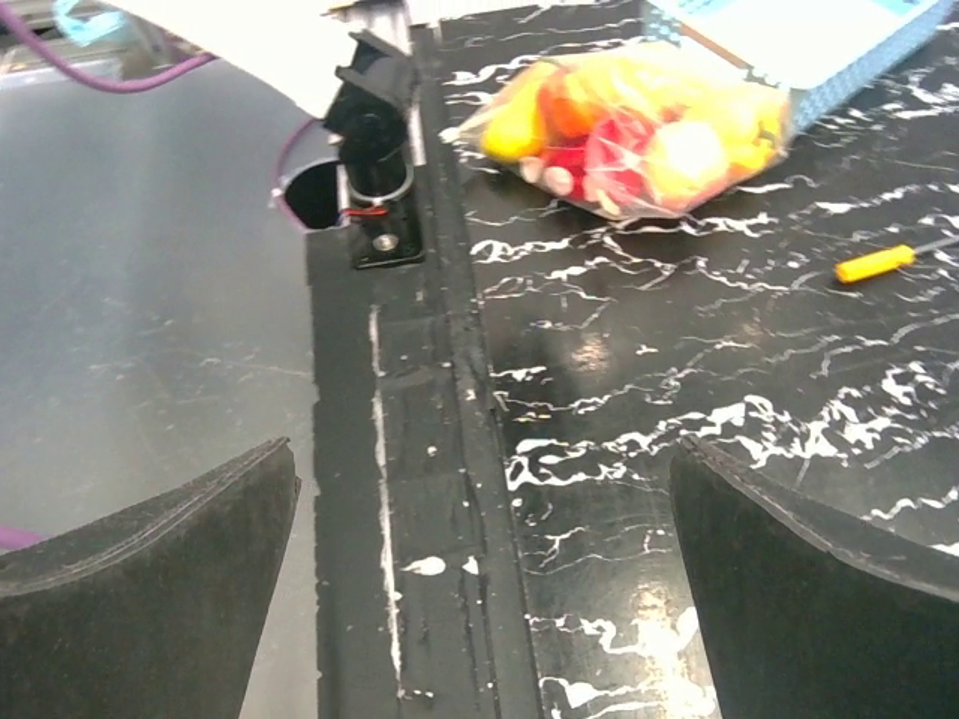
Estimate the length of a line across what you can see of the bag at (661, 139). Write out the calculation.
True size ≈ 24.0 cm
Edge pixels: (512, 80), (752, 176)
Size in the image = sqrt((752 - 512)^2 + (176 - 80)^2) = 258 px
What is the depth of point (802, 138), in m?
0.653
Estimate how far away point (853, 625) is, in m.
0.074
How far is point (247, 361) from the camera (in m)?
0.565
